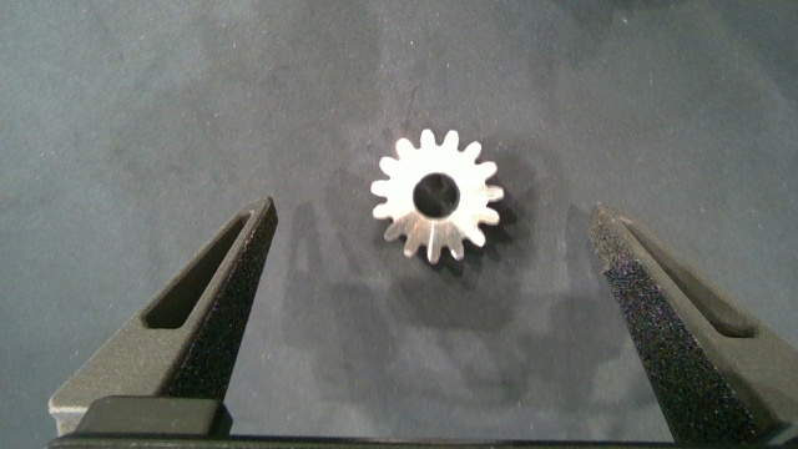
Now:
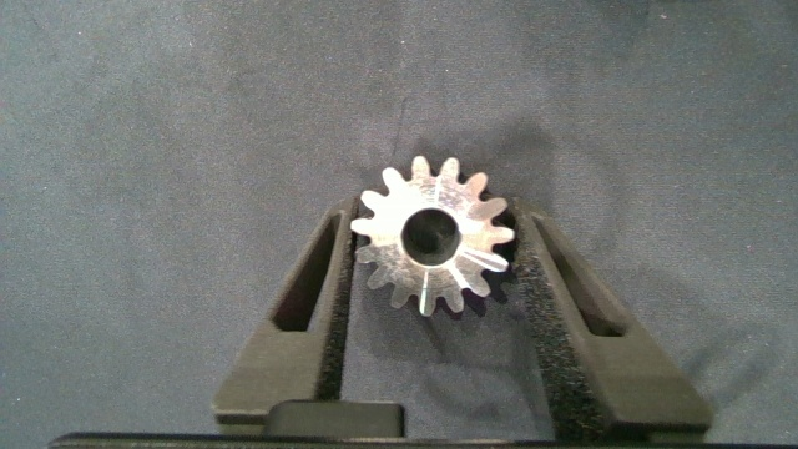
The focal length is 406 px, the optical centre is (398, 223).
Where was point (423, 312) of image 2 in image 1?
[430, 258]
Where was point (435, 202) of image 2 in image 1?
[440, 167]
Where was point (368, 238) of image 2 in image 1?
[384, 198]
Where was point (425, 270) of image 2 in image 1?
[432, 222]
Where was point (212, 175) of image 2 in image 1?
[250, 154]
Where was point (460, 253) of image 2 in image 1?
[460, 209]
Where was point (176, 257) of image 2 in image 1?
[217, 225]
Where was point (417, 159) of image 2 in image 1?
[424, 131]
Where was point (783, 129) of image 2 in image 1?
[725, 111]
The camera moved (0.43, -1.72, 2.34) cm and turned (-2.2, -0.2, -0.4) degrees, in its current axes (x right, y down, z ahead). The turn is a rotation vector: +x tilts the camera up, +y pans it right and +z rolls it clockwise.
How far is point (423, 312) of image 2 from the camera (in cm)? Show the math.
Same point in image 1: (430, 258)
Lens distortion: small
Corrected for the turn = (430, 258) rotated by (2.2, 0.2, 0.4) degrees = (431, 243)
Disparity in y = 243 - 312 = -69 px
Pixels from centre = 243 - 223 = 20 px
Depth = (focal length * move down - pixels from centre * move ahead) / disparity = (406 * (-1.72) - 20 * 2.34) / (-69) = (-698.32 - 46.8) / (-69) = -745.12 / (-69) = 10.8 cm
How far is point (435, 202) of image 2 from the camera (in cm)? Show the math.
Same point in image 1: (440, 167)
Lens distortion: small
Corrected for the turn = (440, 167) rotated by (2.2, 0.2, 0.4) degrees = (442, 151)
Disparity in y = 151 - 202 = -51 px
Pixels from centre = 151 - 223 = -72 px
Depth = (focal length * move down - pixels from centre * move ahead) / disparity = (406 * (-1.72) - (-72) * 2.34) / (-51) = (-698.32 - (-168.48)) / (-51) = -529.84 / (-51) = 10.4 cm
